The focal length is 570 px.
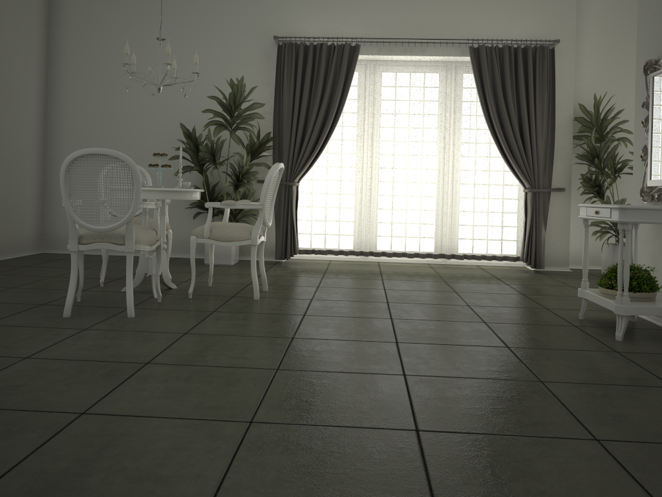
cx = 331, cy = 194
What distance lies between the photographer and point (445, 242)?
22.2ft

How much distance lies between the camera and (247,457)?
5.77 feet

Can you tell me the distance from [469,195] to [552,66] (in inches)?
68.9

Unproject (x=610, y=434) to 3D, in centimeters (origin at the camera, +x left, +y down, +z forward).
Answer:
(-98, 84, 201)

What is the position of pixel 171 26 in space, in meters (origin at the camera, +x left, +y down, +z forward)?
(1.95, -2.06, 6.99)

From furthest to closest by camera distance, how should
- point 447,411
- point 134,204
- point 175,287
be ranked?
point 175,287 → point 134,204 → point 447,411

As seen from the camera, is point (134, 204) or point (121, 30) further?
point (121, 30)

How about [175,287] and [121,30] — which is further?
[121,30]

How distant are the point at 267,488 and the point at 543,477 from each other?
0.81 meters

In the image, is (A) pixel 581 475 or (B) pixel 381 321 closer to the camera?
(A) pixel 581 475

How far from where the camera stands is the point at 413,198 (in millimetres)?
6703

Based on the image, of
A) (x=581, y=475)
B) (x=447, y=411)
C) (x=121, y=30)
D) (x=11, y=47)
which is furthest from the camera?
(x=121, y=30)

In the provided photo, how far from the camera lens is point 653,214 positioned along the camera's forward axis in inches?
132

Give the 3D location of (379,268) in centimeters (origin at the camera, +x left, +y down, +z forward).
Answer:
(-54, 84, 642)

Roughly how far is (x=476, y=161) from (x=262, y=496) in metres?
5.63

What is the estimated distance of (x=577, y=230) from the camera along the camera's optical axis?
700cm

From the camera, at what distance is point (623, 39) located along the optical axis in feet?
22.9

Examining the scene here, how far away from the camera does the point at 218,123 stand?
6.21 meters

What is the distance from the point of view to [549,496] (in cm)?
158

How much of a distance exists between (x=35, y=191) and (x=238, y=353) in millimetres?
5149

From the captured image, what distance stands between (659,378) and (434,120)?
4.46m

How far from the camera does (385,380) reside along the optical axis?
2524 millimetres

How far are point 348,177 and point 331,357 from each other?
13.3 ft
